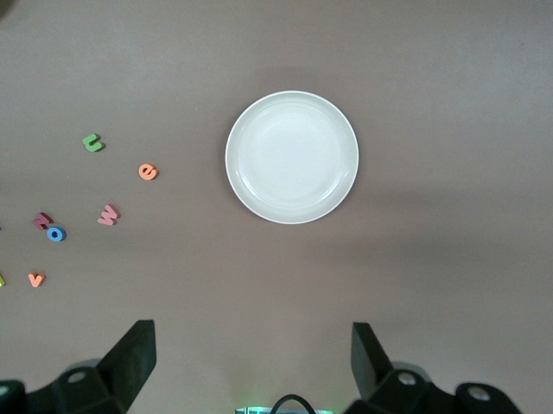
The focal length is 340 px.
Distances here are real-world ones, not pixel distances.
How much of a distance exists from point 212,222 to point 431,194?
35.7 centimetres

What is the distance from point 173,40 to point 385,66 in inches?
12.21

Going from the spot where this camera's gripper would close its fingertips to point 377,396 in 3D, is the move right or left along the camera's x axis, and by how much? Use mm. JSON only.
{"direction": "right", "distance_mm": 40}

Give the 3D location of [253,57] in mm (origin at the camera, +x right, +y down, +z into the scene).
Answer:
(-36, -220, 483)

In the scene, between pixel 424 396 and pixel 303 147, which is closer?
pixel 424 396

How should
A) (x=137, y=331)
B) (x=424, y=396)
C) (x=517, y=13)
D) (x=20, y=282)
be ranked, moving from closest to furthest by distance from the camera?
(x=424, y=396), (x=137, y=331), (x=517, y=13), (x=20, y=282)

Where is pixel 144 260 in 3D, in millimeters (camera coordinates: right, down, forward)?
(-230, 89, 572)

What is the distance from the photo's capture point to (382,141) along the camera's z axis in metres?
0.513

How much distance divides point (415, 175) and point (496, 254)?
0.667 ft

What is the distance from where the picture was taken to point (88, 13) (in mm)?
471

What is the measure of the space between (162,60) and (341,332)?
53.8 cm

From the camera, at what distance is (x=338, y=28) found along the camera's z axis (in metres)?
0.472

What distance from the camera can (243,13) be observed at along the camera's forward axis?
46.8 centimetres

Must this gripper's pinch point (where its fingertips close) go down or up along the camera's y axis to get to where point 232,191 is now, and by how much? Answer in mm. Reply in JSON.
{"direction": "up", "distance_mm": 88}

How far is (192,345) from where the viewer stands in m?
0.617

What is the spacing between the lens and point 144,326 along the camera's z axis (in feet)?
0.459

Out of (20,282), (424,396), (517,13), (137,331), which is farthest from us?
(20,282)

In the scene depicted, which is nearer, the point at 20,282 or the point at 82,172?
the point at 82,172

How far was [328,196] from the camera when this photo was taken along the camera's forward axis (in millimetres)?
525

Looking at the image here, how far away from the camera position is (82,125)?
512mm

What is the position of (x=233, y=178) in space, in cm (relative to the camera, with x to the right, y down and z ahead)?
(-6.9, -4.6, 51.1)

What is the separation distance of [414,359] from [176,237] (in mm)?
486

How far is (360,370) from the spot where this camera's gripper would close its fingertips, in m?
0.054

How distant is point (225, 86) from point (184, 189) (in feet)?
0.565

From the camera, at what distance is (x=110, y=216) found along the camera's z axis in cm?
54.5

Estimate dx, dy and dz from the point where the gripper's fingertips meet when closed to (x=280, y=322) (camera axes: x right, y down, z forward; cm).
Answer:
(1.4, 14.5, 43.6)

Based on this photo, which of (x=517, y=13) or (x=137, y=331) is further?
(x=517, y=13)
